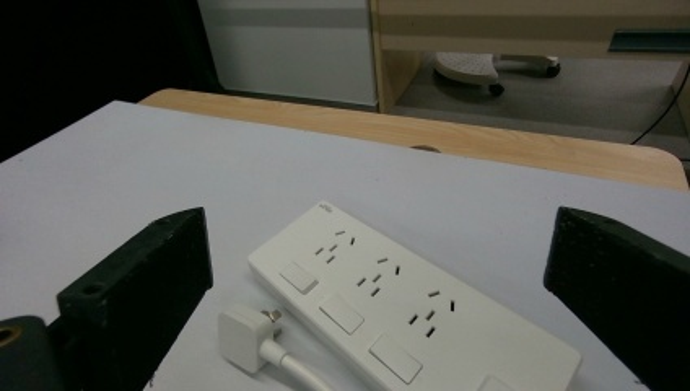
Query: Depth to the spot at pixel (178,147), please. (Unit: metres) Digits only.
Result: 0.469
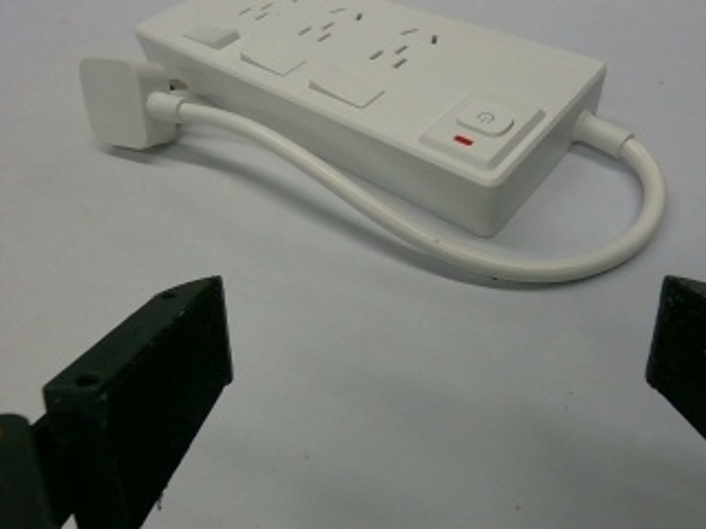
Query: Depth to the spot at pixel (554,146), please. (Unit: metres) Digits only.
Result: 0.170
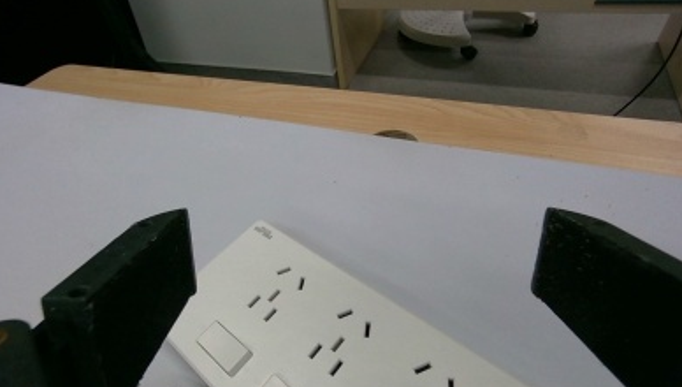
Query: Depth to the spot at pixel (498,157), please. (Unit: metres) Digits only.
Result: 0.294
